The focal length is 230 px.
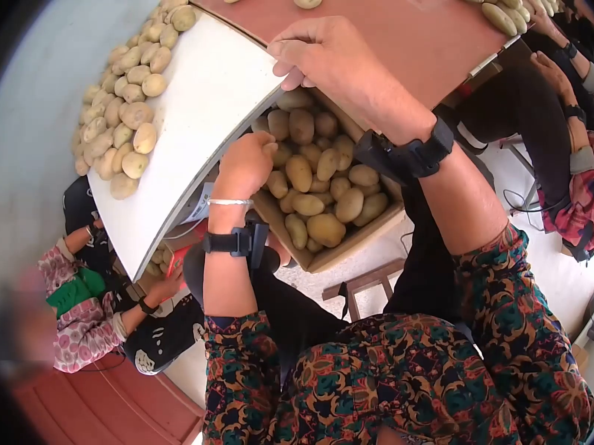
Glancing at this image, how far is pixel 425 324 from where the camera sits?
8.91 inches

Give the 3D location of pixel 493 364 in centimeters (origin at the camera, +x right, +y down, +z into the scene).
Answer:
(17.8, 13.4, 11.9)

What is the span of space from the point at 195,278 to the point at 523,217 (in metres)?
1.021

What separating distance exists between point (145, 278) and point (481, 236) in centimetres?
88.3

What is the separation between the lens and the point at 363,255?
2.332 feet

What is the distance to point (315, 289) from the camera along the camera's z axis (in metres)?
0.762

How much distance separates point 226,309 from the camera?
0.260 meters

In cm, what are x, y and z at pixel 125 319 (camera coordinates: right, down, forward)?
(-53.1, 28.7, 50.0)

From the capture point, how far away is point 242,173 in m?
0.272

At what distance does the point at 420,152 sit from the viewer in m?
0.158

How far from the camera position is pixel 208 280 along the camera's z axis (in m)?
0.270

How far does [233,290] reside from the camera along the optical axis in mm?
265

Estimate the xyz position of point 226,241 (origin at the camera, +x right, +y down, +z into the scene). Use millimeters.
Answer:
(-84, 22, 261)

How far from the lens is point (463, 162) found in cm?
15.1

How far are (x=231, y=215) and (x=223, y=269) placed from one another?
2.58 inches

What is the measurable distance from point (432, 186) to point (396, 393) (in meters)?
0.203

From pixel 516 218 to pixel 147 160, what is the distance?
1.119 metres
